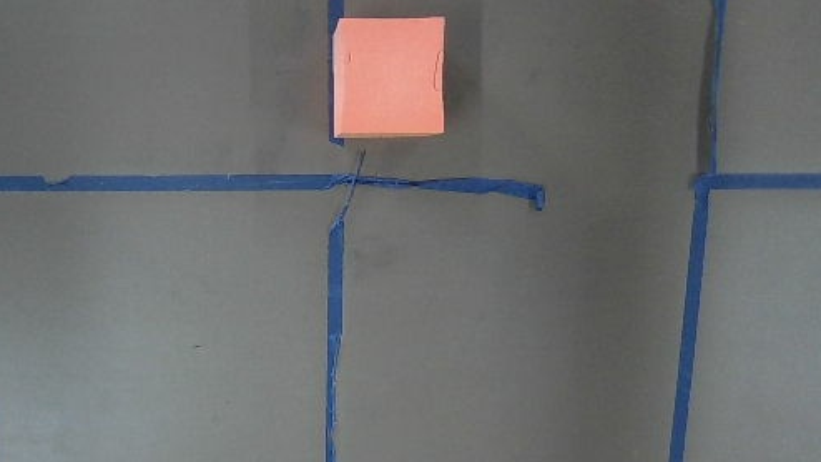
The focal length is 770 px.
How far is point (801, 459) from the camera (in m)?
0.53
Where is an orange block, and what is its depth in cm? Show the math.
Location: (386, 58)
Opposite edges: (388, 19), (390, 136)
Size in the image = √((390 - 388)² + (136 - 19)²) = 117 px
Actual size ≈ 6.3 cm
Depth = focal length · actual size / size in the image = 770 · 6.3 / 117 = 41.5 cm
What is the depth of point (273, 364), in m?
0.52
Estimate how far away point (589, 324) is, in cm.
51.6
